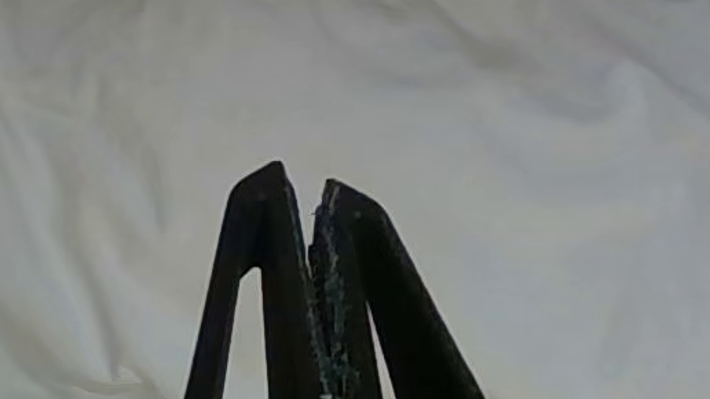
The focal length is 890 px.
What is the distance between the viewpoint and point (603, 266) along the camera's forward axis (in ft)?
1.456

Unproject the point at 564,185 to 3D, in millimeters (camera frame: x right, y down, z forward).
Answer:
(97, -6, 436)

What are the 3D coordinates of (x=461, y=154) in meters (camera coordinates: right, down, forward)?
(0.048, -0.020, 0.429)

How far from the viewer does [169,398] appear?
440 mm

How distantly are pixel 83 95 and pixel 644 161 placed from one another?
10.65 inches

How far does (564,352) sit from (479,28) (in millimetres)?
166

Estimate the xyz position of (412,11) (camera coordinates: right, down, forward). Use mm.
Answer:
(26, -92, 450)

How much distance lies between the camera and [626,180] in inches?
17.32

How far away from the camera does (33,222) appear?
418 millimetres

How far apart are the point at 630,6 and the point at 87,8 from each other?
0.887 feet

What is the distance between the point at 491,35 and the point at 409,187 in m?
0.088

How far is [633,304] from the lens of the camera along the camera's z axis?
449 mm

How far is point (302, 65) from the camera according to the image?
0.430 metres

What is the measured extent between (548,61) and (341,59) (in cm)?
9.9

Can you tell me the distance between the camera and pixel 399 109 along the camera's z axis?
428 mm

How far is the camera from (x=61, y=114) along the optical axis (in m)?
0.421

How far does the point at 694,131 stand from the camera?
0.444 metres

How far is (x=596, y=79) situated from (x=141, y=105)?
0.717ft
